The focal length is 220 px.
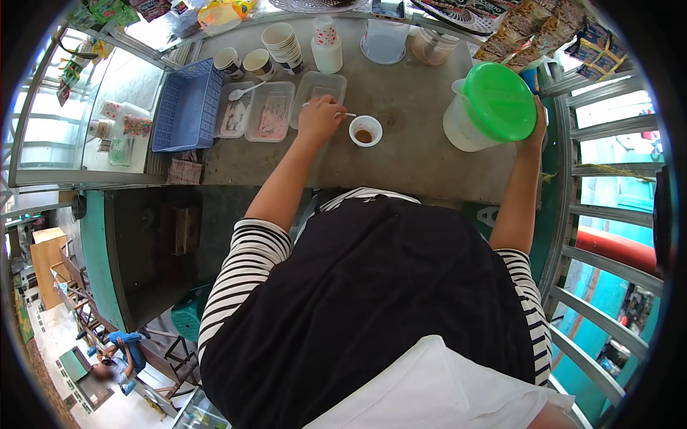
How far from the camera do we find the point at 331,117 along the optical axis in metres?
0.425

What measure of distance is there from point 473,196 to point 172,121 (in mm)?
960

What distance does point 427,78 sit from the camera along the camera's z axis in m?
0.485

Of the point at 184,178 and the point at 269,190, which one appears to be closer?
the point at 269,190

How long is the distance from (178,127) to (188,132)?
0.147ft

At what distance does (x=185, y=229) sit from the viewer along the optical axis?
1.288 metres

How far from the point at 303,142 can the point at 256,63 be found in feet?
1.138

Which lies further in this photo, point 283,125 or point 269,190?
point 283,125

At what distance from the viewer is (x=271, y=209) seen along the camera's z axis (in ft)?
1.221

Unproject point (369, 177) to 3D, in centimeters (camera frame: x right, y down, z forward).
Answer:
(8.7, -10.8, 53.9)

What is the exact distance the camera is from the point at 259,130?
21.17 inches

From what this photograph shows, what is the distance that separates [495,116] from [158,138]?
85.2 cm

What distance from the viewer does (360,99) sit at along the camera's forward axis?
0.511m

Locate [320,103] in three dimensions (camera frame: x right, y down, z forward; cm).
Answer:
(-3.1, -24.9, 41.9)

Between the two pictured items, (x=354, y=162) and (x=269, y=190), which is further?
(x=354, y=162)

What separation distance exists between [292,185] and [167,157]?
51.5 cm

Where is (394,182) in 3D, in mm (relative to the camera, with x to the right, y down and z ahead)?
(150, -98, 536)

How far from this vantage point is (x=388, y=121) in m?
0.514

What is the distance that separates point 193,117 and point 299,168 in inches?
20.29

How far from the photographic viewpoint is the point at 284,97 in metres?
0.522

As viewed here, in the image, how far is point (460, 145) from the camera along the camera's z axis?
457 millimetres
